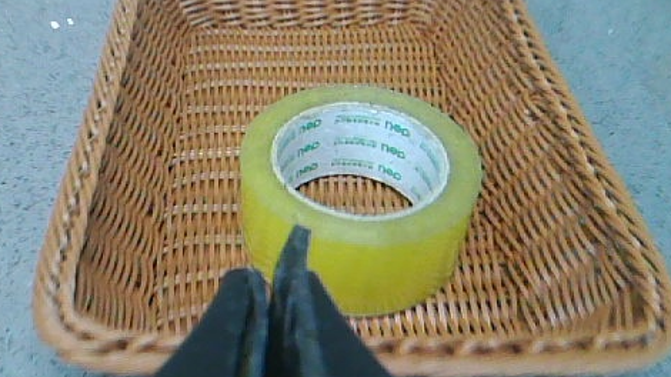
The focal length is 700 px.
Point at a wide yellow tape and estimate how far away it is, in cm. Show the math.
Pixel: (383, 263)
Opposite edges: (240, 162), (466, 232)
Span in the image = √((466 − 240)² + (232 − 162)²) = 237 px
Real span ≈ 10.2 cm
Depth = focal length × real span ÷ span in the image = 700 × 10.2 ÷ 237 = 30.1 cm
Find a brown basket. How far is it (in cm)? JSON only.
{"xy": [234, 20], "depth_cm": 49.7}
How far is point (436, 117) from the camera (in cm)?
34.0
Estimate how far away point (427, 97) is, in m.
0.44
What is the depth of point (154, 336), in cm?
23.9
